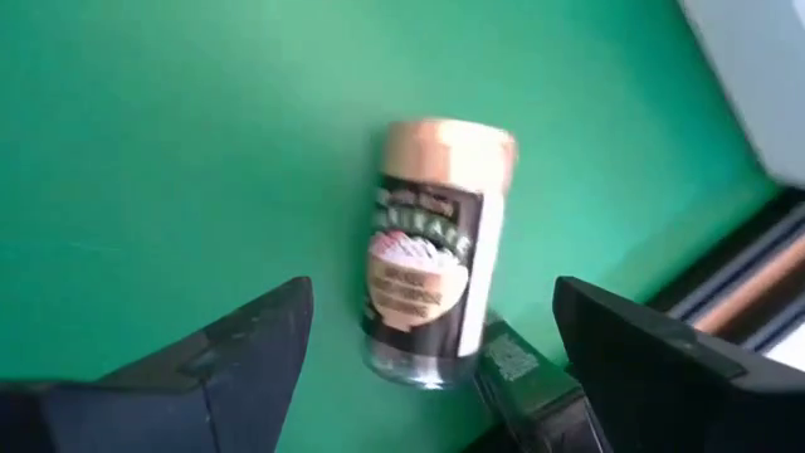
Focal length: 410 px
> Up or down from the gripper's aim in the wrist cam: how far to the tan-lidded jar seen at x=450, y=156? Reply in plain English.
Go 1.0 inches up.
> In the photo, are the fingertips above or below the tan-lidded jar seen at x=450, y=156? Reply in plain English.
The fingertips appear below the tan-lidded jar seen at x=450, y=156 in the photo.
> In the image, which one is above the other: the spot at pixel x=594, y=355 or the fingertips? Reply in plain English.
The fingertips appear above the spot at pixel x=594, y=355 in the image.
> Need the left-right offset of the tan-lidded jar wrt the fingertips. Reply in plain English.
Close to 0.3 inches right.
